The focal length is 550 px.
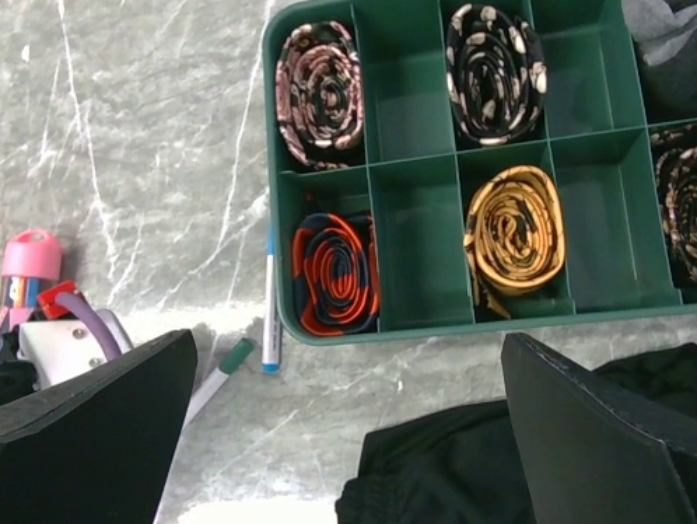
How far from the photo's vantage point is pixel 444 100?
1.439 ft

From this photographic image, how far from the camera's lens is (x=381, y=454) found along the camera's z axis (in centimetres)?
40.3

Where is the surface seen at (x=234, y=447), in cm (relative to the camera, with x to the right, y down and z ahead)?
(-9.1, 14.8, 43.7)

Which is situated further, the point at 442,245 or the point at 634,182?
the point at 442,245

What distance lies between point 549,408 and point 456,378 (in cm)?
30.4

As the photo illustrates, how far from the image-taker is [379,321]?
0.349 meters

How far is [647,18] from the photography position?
1.084 ft

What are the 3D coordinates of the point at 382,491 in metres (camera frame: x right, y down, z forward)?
(0.024, 0.157, 0.373)

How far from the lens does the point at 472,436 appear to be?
37.5 cm

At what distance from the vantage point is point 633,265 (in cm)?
38.8

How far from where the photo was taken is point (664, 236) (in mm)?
326

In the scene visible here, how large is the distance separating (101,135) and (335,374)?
0.307 m

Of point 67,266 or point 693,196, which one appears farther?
point 67,266

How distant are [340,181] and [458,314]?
0.429ft

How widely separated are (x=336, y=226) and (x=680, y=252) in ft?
0.717

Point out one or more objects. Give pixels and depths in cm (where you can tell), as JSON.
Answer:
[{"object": "green divided tray", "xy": [272, 153], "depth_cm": 37.4}, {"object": "black cloth", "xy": [466, 505], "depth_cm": 35.8}, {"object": "blue-tipped pen", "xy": [272, 307]}]

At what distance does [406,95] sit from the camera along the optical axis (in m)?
0.447

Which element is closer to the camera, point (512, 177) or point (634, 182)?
point (512, 177)
